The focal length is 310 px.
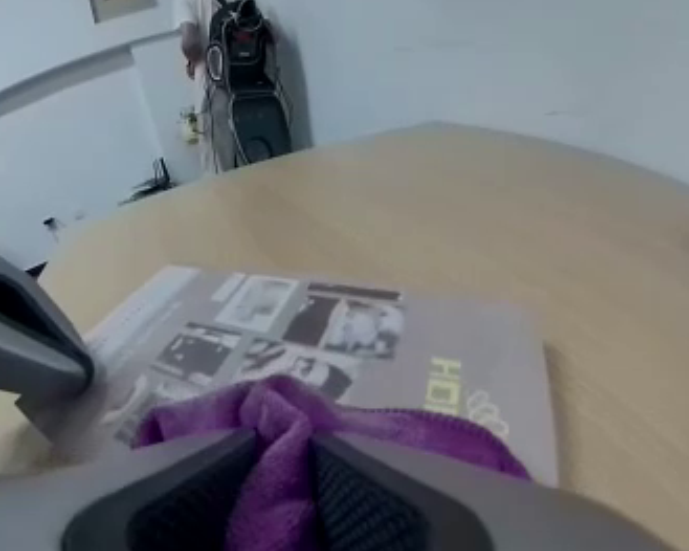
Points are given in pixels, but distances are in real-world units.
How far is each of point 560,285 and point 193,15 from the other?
188.0 cm

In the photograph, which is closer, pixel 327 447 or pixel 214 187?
pixel 327 447

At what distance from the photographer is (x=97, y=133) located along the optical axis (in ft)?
6.238

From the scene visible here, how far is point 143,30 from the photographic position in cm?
168.2

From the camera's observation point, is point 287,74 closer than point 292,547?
No

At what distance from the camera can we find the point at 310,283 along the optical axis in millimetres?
215

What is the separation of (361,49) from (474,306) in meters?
1.240

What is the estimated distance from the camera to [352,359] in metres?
0.161

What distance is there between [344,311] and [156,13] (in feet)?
9.282

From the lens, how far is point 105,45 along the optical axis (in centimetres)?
158.1

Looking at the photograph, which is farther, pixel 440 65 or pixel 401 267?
pixel 440 65

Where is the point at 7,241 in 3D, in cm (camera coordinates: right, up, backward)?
(-286.3, 30.3, -175.2)

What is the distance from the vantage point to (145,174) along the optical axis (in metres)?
2.277

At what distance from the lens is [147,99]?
197.3cm

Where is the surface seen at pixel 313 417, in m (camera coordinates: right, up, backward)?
(-0.010, -0.053, -0.112)

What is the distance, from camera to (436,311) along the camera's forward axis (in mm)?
190

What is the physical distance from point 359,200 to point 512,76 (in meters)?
0.605

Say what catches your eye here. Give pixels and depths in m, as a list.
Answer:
- book (401,346): 0.168 m
- cloth (271,539): 0.077 m
